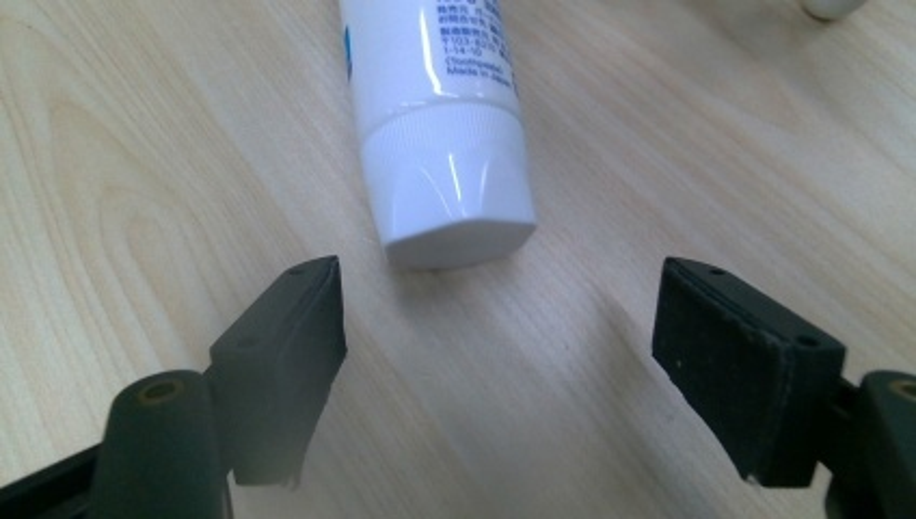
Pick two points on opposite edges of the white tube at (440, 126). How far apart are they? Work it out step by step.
Actual span ≈ 3.4 cm
Edges: (360, 139), (519, 115)
Span in pixels = √((519 - 360)² + (139 - 115)²) = 161 px
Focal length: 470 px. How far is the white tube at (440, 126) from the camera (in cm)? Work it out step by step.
Distance from the camera = focal length · actual span / span in pixels = 470 · 3.4 / 161 = 9.9 cm
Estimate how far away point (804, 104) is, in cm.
13.7
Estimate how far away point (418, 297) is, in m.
0.124
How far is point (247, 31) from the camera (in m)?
0.150
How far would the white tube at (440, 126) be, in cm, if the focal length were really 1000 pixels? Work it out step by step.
Distance from the camera = focal length · actual span / span in pixels = 1000 · 3.4 / 161 = 21.1 cm
